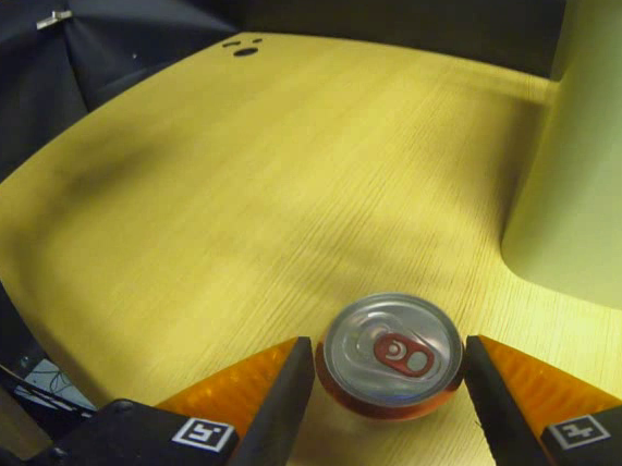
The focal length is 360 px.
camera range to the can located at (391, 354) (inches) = 4.8
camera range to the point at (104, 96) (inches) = 29.6
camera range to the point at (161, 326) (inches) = 10.1
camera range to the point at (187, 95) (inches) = 20.1
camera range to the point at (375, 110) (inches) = 16.2
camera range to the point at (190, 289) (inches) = 10.9
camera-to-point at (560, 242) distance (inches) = 7.3
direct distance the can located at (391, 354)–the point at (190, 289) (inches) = 7.9
